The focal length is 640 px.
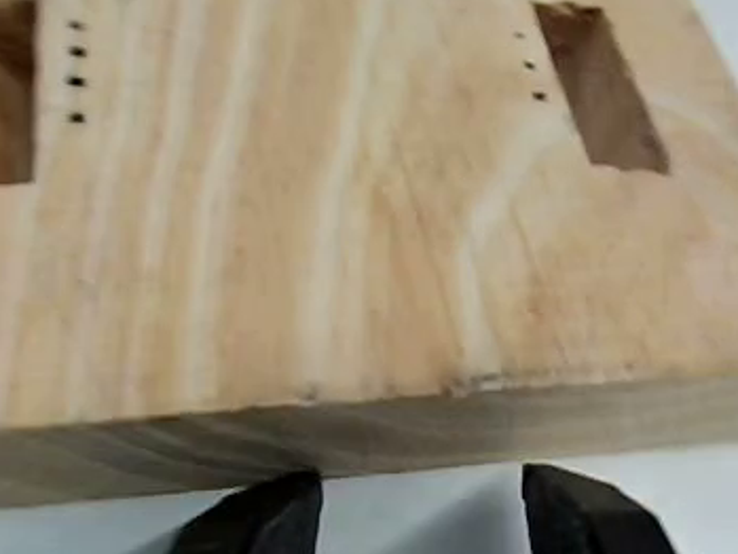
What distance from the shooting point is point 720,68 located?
0.123 meters

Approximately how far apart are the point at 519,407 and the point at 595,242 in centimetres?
2.8

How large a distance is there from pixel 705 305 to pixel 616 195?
2.2 cm

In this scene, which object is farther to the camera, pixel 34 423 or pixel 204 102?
pixel 204 102

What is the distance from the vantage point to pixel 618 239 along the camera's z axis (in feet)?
0.317

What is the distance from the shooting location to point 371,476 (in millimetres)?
104

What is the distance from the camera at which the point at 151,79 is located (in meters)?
0.107

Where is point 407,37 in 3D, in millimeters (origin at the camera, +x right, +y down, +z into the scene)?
(7, -38, 116)

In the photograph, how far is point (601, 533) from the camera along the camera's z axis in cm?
6.4

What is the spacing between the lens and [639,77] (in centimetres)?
11.9

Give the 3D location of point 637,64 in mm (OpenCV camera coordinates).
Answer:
(48, -37, 120)

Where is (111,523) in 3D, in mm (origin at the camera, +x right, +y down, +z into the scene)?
(-40, 38, 99)

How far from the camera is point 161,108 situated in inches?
4.10

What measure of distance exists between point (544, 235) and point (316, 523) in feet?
0.173

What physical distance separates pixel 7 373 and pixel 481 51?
8.7 cm

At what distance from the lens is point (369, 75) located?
0.111 metres

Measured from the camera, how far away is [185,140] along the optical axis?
0.101 m

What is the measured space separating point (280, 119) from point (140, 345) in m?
0.041

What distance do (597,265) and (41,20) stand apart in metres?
0.092

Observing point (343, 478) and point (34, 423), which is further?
point (343, 478)
